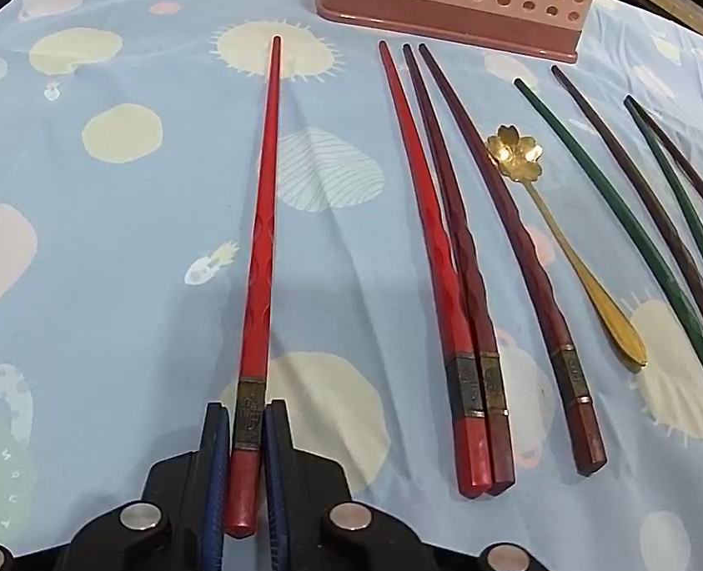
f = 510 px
How far is pixel (336,478) from me, looking through this camera?
A) 9.4 cm B) 15.9 cm
A
Report the depth value at the gold flower spoon at (562,236).
A) 8.8 cm B) 13.1 cm C) 29.0 cm D) 19.5 cm
D
Tell me how far into the scene the red chopstick at (262,261) sits, measured from the camera.
A) 8.3 cm B) 15.6 cm
B
Estimate the extra distance from the camera to pixel (21,71) compared with pixel (66,262).
A) 3.6 cm B) 11.4 cm C) 2.0 cm D) 6.4 cm
D
Tell me the distance between pixel (336,478) and the gold flower spoon at (562,236).
A) 3.0 cm B) 14.5 cm C) 6.6 cm
B
